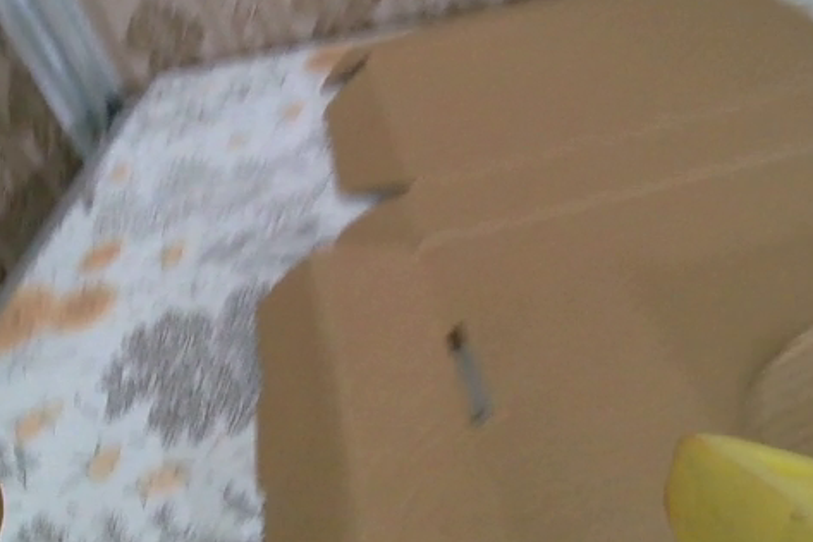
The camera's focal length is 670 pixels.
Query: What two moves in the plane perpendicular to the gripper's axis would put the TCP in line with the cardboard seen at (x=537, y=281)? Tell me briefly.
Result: The gripper should go 3.1 inches right and 2.1 inches down.
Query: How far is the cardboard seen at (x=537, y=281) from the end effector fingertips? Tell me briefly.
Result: I'd put it at 6.8 inches.
